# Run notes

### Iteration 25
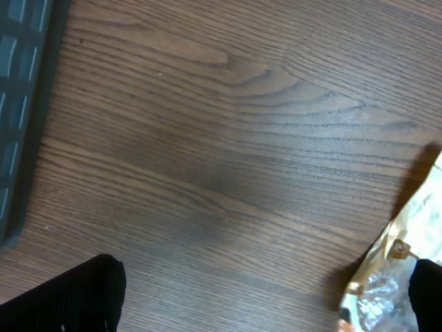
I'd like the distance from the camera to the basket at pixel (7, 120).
206 millimeters

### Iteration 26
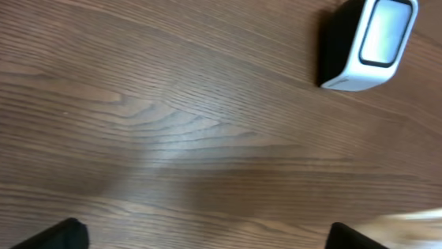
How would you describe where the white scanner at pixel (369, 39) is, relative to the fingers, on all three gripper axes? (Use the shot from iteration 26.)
Right: 214 millimeters, up: 47 millimeters and forward: 285 millimeters
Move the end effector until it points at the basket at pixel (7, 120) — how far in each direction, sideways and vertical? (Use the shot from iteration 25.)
Left: 179 millimeters and up: 10 millimeters
